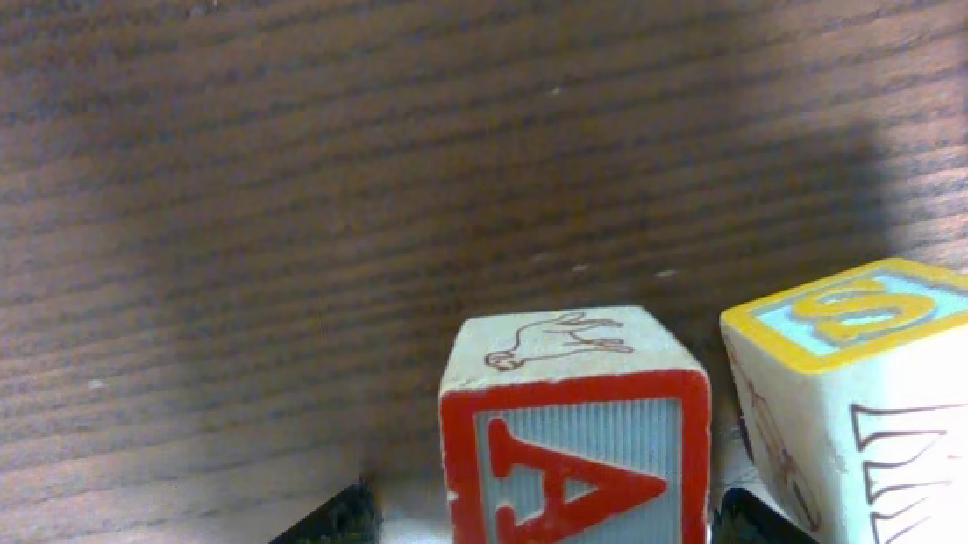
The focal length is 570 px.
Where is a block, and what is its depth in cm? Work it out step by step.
Location: (574, 386)
Endpoints: (445, 467), (707, 446)
Apparent size = sqrt((707 - 445)^2 + (467 - 446)^2) = 263 px
True size: about 2.9 cm
Distance from the camera = focal length * true size / apparent size = 570 * 2.9 / 263 = 6.3 cm
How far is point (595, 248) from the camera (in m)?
0.087
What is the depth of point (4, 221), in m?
0.082
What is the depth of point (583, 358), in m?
0.067
